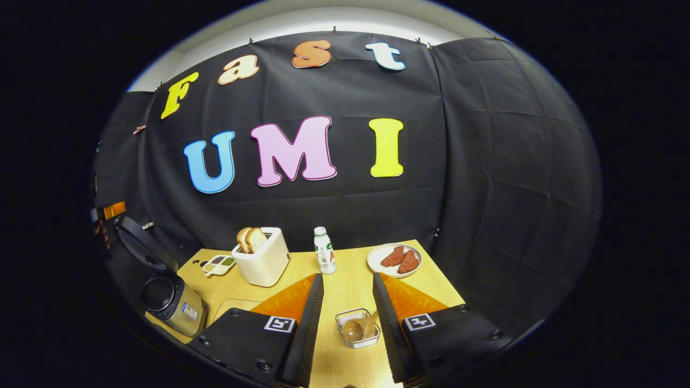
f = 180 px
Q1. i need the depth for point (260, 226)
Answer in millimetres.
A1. Roughly 787 mm.

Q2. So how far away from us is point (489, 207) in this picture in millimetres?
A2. Roughly 661 mm.

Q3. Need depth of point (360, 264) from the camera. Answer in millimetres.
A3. Roughly 639 mm.

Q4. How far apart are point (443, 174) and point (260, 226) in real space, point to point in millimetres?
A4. Roughly 1044 mm.

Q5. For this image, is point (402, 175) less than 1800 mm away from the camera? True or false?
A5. True.

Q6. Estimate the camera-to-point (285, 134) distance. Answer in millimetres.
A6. Roughly 702 mm.

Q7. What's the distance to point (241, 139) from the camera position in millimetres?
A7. Roughly 659 mm.

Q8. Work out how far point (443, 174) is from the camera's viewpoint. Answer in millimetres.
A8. Roughly 895 mm.

